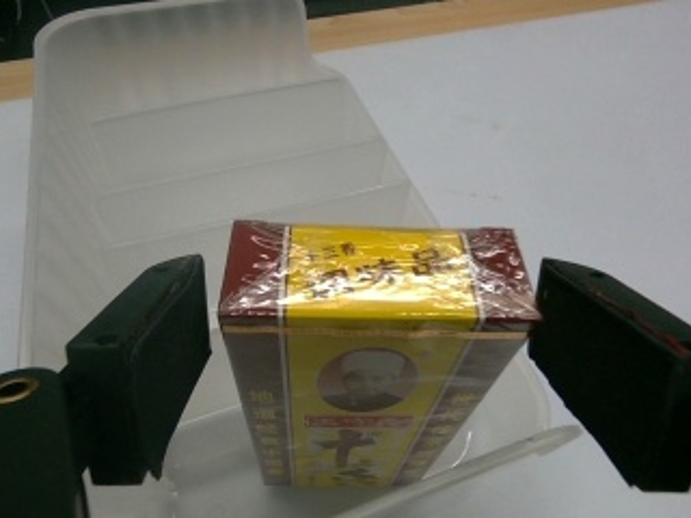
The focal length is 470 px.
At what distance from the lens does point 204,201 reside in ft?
0.672

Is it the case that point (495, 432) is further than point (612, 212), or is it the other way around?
point (612, 212)

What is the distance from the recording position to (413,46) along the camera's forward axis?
1.250ft

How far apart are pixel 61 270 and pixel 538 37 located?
0.411m

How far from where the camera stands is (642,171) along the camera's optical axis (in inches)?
12.05

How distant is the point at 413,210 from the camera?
0.694 feet

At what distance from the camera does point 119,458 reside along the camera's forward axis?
0.068m

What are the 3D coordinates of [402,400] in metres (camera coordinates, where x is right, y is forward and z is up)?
(0.015, 0.124, -0.037)

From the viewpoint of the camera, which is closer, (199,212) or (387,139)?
(199,212)

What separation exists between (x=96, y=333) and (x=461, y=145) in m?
0.282

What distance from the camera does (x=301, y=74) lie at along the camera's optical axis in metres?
0.262

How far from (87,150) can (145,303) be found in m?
0.165

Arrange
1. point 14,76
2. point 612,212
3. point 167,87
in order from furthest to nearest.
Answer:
point 14,76 > point 612,212 > point 167,87

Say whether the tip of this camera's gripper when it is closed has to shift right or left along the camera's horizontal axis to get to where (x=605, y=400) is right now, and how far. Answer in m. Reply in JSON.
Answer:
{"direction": "right", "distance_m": 0.039}

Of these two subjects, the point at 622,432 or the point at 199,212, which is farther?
the point at 199,212

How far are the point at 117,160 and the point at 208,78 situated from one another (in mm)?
65

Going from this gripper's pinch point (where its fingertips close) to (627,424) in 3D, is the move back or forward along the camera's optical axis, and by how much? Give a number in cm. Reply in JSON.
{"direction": "back", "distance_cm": 3.8}

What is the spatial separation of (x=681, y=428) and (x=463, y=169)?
24.2 cm

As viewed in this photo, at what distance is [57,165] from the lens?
162 mm

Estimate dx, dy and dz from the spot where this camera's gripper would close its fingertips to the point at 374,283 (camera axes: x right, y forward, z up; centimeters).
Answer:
(0.1, -2.6, 0.3)

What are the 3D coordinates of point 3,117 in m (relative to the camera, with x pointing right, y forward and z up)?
(-0.229, 0.300, 0.095)

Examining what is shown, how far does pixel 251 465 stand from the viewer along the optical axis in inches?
7.19

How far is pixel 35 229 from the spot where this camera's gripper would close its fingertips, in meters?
0.097

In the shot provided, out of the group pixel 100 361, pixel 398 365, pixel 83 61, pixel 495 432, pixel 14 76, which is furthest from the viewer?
pixel 14 76

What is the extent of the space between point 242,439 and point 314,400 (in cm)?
8.6

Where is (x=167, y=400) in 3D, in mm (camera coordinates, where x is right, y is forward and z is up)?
(-30, 77, -24)

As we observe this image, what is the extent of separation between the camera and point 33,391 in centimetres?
6.0
